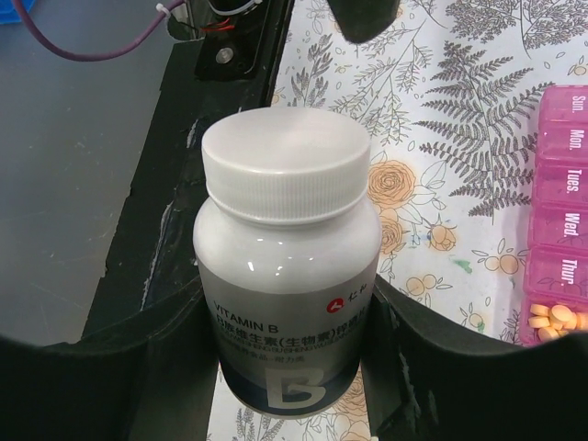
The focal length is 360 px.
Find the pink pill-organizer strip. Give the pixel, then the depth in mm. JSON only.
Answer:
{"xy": [561, 220], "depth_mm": 211}

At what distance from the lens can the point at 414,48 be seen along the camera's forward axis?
30.8 centimetres

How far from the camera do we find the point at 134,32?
441 mm

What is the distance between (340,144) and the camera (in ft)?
0.255

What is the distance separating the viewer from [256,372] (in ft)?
0.324

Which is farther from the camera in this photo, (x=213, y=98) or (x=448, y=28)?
(x=213, y=98)

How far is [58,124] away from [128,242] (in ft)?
0.678

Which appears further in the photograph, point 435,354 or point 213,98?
point 213,98

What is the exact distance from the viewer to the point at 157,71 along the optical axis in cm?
40.0

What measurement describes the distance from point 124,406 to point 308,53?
34.3cm

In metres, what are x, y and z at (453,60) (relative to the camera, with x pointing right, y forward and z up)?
(0.130, 0.293, 0.135)

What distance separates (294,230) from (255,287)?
1.6 centimetres

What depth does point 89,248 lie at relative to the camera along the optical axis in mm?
345

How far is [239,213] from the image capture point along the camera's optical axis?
77 millimetres

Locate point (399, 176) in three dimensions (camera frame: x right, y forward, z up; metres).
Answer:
(0.080, 0.274, 0.036)

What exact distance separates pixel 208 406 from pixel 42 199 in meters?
0.379

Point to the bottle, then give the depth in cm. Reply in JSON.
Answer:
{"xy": [287, 257], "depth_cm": 8.0}

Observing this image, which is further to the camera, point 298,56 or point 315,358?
point 298,56

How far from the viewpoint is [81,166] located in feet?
1.268
